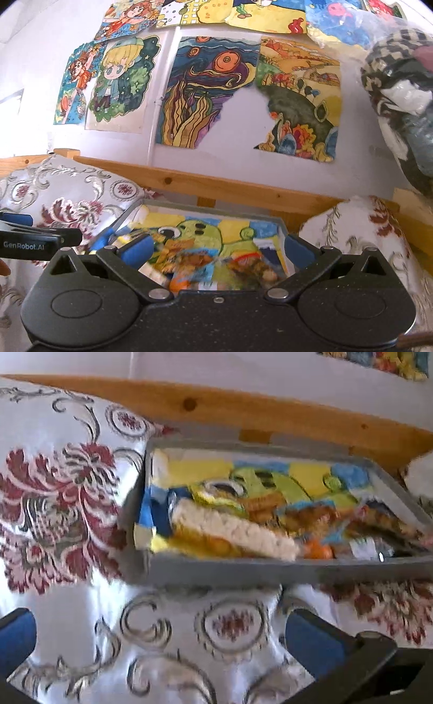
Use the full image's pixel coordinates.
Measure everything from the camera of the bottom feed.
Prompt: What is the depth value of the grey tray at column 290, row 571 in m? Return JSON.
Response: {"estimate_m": 0.361}

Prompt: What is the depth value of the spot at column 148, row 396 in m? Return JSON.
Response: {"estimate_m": 0.554}

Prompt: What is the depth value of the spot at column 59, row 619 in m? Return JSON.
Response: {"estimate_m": 0.281}

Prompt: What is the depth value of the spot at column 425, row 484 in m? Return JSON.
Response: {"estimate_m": 0.516}

